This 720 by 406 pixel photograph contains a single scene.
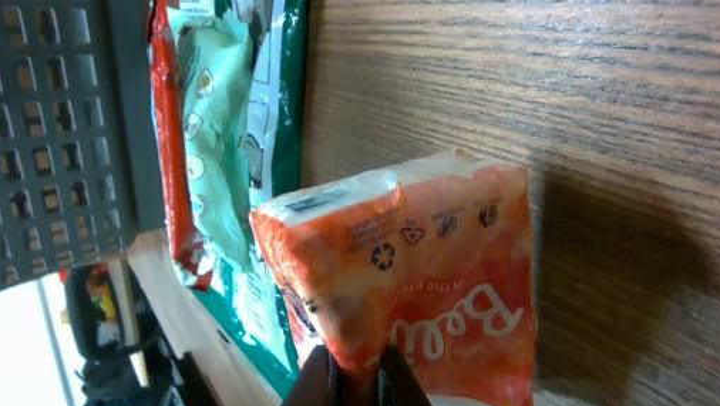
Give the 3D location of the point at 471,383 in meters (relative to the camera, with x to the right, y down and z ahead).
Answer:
(0.024, 0.039, 0.098)

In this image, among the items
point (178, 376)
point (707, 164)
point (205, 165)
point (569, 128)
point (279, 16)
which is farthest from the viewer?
point (178, 376)

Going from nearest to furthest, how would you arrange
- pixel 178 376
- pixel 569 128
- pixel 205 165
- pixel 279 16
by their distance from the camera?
1. pixel 569 128
2. pixel 279 16
3. pixel 205 165
4. pixel 178 376

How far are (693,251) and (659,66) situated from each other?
0.118 ft

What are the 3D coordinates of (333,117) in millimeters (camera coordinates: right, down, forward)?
(-10, -34, 182)

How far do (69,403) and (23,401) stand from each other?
0.216 metres

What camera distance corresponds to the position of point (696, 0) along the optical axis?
0.262ft

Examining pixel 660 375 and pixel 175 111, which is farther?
pixel 175 111

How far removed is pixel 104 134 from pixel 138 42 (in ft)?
0.293

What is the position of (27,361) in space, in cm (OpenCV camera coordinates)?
(-169.3, 80.5, 232.8)

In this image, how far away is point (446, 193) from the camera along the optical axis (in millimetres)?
89

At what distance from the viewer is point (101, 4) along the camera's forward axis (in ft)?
1.261

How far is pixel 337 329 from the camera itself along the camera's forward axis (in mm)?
80

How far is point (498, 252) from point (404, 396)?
3.9 centimetres

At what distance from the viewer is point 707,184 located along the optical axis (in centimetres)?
8.4

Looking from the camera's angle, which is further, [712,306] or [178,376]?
[178,376]

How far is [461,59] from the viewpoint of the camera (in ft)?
0.410

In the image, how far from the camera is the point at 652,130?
0.295 ft

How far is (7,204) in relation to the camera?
384mm

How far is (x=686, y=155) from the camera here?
8.6 cm

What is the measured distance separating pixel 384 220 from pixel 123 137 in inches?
16.35

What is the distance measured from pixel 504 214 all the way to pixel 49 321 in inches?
111.16

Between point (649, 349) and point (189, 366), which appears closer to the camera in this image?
point (649, 349)
